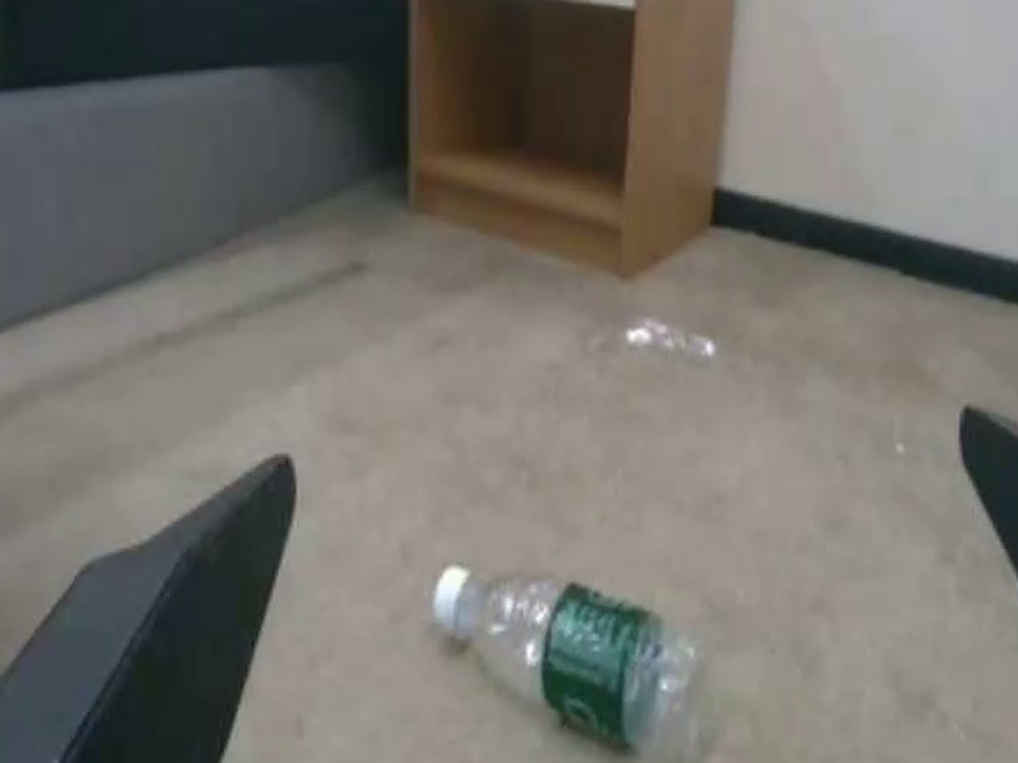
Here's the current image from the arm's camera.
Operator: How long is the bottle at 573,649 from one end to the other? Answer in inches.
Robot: 6.8 inches
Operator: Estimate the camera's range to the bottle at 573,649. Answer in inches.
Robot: 19.1 inches
